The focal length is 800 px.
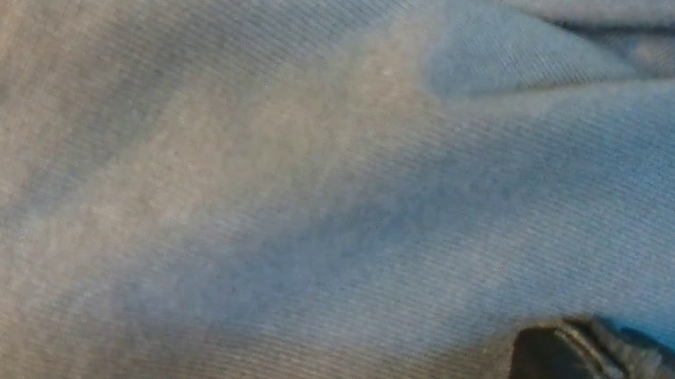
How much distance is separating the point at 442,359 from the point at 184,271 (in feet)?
0.126

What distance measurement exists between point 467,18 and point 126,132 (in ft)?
0.168

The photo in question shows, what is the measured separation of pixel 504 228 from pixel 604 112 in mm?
22

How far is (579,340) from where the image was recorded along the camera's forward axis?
0.111 metres

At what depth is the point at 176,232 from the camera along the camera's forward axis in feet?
0.357

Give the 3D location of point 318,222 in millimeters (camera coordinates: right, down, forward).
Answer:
(-3, 5, 112)

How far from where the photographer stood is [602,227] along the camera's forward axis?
0.378 ft

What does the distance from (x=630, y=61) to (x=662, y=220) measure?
2.5 cm

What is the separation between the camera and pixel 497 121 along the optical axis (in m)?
0.114

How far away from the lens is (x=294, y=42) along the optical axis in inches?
4.43

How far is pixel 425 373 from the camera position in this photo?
114 millimetres

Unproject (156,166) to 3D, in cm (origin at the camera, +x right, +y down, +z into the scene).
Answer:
(-2.5, -0.3, 11.0)

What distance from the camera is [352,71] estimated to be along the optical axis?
11.3 centimetres

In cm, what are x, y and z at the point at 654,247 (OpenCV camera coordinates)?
(4.4, 0.8, 11.6)

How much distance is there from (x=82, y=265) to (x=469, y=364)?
0.056m

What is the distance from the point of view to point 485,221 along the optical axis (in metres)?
0.115

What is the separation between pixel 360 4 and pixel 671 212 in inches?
2.07

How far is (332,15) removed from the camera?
0.373ft
